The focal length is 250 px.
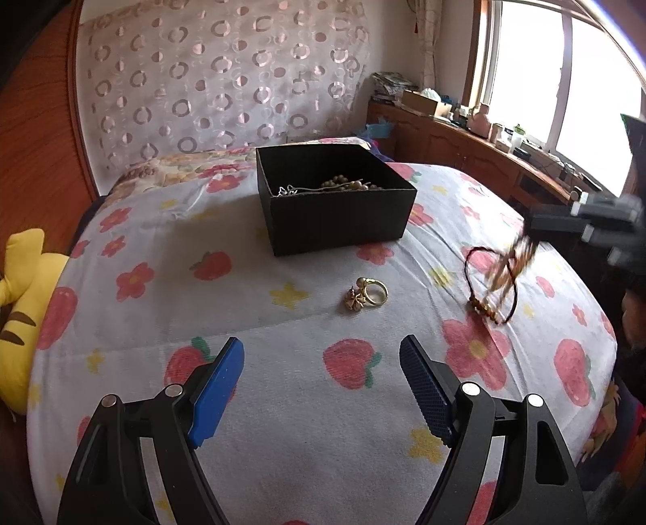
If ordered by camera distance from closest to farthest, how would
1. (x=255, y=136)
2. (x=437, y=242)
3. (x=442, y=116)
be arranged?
(x=437, y=242) < (x=442, y=116) < (x=255, y=136)

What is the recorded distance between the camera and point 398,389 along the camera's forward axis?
134 mm

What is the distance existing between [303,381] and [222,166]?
1133mm

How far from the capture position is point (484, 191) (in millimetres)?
375

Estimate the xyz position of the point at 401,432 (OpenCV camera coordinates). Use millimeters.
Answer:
(44, 89, 114)

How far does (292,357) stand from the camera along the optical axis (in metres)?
0.14

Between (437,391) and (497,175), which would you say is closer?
(437,391)

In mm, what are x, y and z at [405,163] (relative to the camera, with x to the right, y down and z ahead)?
(151, -203, 404)

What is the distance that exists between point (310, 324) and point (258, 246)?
0.09 m

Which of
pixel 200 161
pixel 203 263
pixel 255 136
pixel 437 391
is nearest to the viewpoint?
pixel 437 391

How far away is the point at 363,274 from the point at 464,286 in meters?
0.10

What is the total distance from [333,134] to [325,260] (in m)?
2.12

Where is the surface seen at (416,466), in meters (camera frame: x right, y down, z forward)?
(0.052, 0.105, 0.099)

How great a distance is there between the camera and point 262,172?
0.642 feet

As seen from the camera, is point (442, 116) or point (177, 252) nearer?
point (177, 252)

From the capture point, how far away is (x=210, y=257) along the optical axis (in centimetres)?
20.1

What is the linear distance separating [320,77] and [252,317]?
2121 millimetres

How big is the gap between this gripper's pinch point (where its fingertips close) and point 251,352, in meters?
0.05

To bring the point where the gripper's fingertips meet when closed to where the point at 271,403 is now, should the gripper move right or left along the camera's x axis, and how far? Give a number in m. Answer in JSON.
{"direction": "left", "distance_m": 0.028}

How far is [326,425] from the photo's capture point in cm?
11.7

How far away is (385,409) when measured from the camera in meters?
0.12

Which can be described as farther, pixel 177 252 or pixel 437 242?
pixel 437 242

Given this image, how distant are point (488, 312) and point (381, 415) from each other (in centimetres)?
13.0

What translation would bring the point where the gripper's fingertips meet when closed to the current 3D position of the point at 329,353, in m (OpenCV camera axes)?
(0.004, 0.014, 0.019)

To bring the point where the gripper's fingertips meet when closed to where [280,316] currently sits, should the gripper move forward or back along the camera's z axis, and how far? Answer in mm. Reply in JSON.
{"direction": "forward", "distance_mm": 35}

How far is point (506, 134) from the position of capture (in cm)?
107.8

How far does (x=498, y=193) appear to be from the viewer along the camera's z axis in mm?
1071
